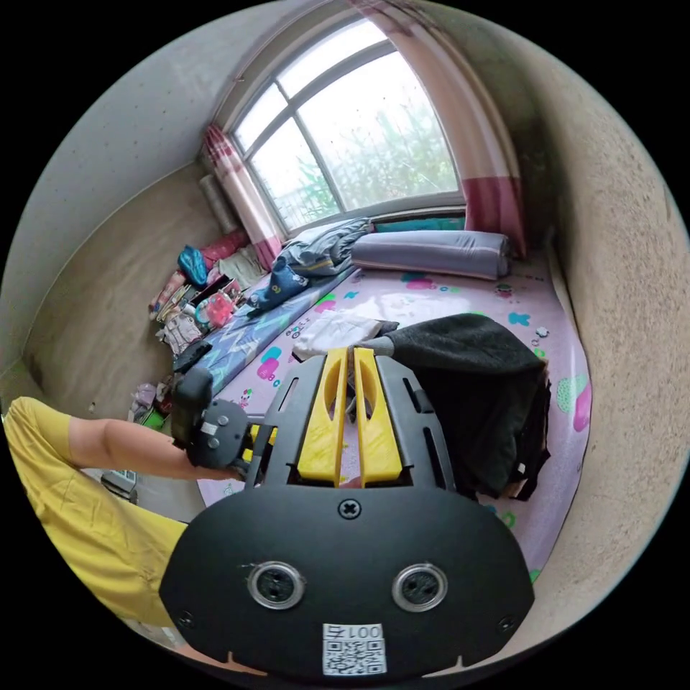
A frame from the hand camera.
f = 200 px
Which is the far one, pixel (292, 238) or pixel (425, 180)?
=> pixel (292, 238)
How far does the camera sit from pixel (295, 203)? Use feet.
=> 6.4
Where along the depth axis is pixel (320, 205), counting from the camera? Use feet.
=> 5.9
